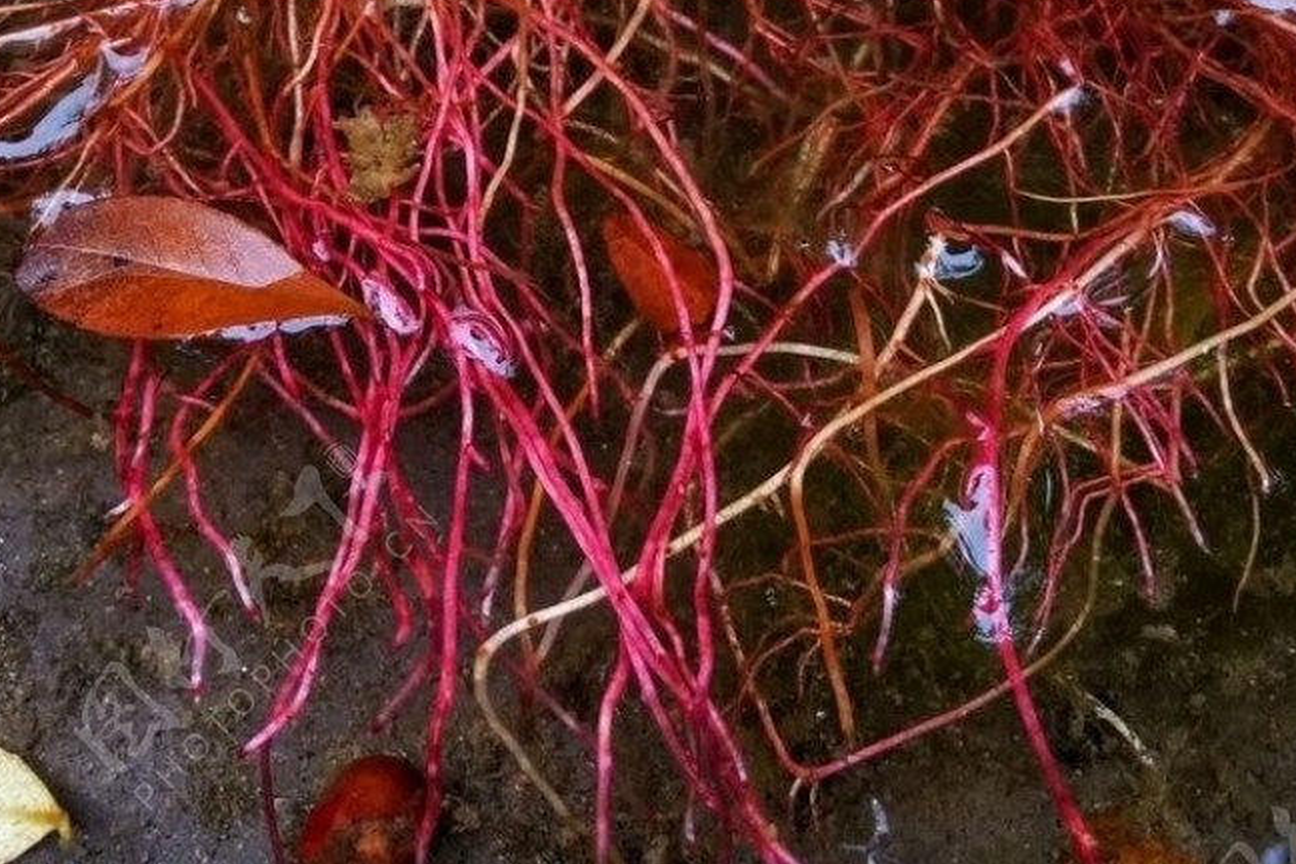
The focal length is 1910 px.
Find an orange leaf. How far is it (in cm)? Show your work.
Location: (167, 271)
Edges: (23, 257), (361, 309)
Span in the image = sqrt((361 - 23)**2 + (309 - 257)**2) = 342 px
True span ~ 6.4 cm
Depth = focal length * true span / span in the image = 1910 * 6.4 / 342 = 35.7 cm
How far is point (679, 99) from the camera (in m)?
0.39
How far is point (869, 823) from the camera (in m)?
0.34
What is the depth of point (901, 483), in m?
0.36
